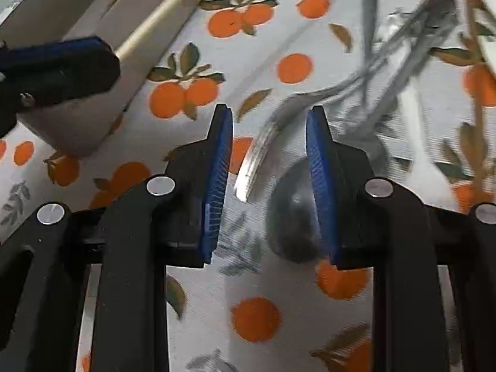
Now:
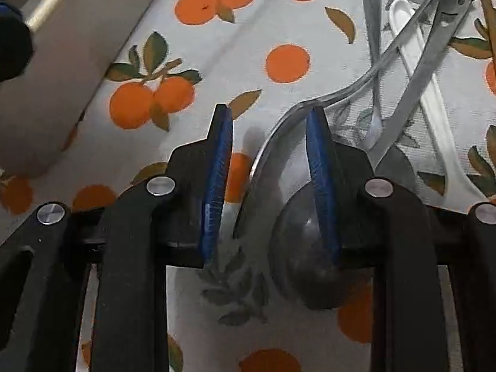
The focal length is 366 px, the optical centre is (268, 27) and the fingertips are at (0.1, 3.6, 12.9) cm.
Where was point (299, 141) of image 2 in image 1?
[297, 131]
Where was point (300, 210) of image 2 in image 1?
[292, 185]
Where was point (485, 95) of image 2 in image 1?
[460, 96]
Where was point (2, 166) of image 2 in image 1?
[56, 148]
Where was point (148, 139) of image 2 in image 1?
[179, 126]
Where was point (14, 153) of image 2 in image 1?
[68, 134]
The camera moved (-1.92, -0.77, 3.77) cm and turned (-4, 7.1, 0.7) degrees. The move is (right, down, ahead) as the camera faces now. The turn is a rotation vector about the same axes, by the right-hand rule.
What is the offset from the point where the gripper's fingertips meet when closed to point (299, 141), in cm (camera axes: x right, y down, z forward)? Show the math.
Match in image 1: (297, 131)
Lens distortion: small
Without the rotation = (297, 131) rotated by (4, -7.1, -0.7) degrees = (253, 104)
Disparity in x = 253 - 299 = -46 px
Pixels from centre = 253 - 268 = -15 px
Depth = (focal length · move right - pixels from centre · move ahead) / disparity = (366 · (-1.92) - (-15) · 3.77) / (-46) = (-702.72 - (-56.55)) / (-46) = -646.17 / (-46) = 14.0 cm
Right of the camera = (x - centre x) · depth / focal length = (299 - 268) · 14.0 / 366 = 1.2 cm
Down from the camera = (y - centre y) · depth / focal length = (141 - 27) · 14.0 / 366 = 4.4 cm
Offset = (right, down, depth) - fingertips = (1.2, 4.4, 14.0) - (0.1, 3.6, 12.9) = (1.1, 0.8, 1.1) cm
Would the fingertips close on that exact spot? maybe
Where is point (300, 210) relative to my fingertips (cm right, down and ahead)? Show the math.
Match in image 1: (292, 185)
Lens distortion: too large to triangulate
Depth by eye ≈ 11.2 cm
Right of the camera ≈ 1.1 cm
Down from the camera ≈ 6.2 cm
Offset = (right, down, depth) - fingertips = (1.1, 6.2, 11.2) - (0.1, 3.6, 12.9) = (1.0, 2.6, -1.7) cm
Would the fingertips close on that exact spot? no
